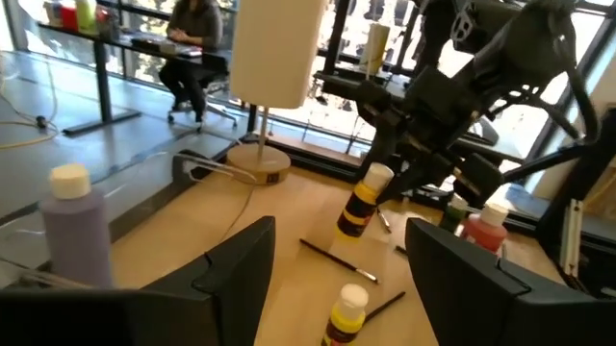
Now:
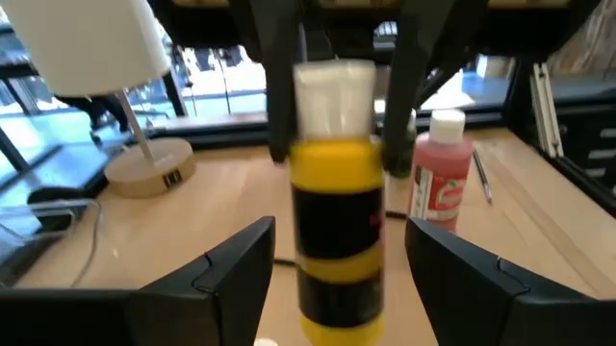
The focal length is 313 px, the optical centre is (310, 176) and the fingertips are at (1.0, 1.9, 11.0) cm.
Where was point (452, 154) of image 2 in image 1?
[492, 231]
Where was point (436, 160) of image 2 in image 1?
[480, 232]
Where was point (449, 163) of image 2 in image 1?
[488, 237]
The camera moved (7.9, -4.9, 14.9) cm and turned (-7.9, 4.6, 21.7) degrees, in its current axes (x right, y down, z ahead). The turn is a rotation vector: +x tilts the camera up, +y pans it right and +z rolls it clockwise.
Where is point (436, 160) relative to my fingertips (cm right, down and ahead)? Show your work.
In image 1: (480, 232)
Lens distortion: small
Without the rotation = (480, 232) rotated by (7.9, -4.6, -21.7) degrees = (449, 129)
Shift in y = 129 - 160 = -31 px
Pixels from centre = 129 - 176 = -47 px
Depth = (focal length * move down - pixels from centre * move ahead) / shift = (313 * (-4.9) - (-47) * 14.9) / (-31) = (-1533.7 - (-700.3)) / (-31) = -833.4 / (-31) = 26.9 cm
Right of the camera = (x - centre x) * depth / focal length = (436 - 310) * 26.9 / 313 = 10.8 cm
Down from the camera = (y - centre y) * depth / focal length = (160 - 176) * 26.9 / 313 = -1.4 cm
From the fingertips = (right, down, depth) - fingertips = (10.8, -1.4, 26.9) - (1.0, 1.9, 11.0) = (9.8, -3.3, 15.9) cm
Between the fingers? no
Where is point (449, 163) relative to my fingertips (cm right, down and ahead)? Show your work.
In image 1: (488, 237)
Lens distortion: small
Without the rotation = (488, 237) rotated by (7.9, -4.6, -21.7) degrees = (458, 130)
Shift in y = 130 - 163 = -33 px
Pixels from centre = 130 - 176 = -46 px
Depth = (focal length * move down - pixels from centre * move ahead) / shift = (313 * (-4.9) - (-46) * 14.9) / (-33) = (-1533.7 - (-685.4)) / (-33) = -848.3 / (-33) = 25.7 cm
Right of the camera = (x - centre x) * depth / focal length = (449 - 310) * 25.7 / 313 = 11.4 cm
Down from the camera = (y - centre y) * depth / focal length = (163 - 176) * 25.7 / 313 = -1.1 cm
From the fingertips = (right, down, depth) - fingertips = (11.4, -1.1, 25.7) - (1.0, 1.9, 11.0) = (10.4, -3.0, 14.7) cm
Between the fingers? no
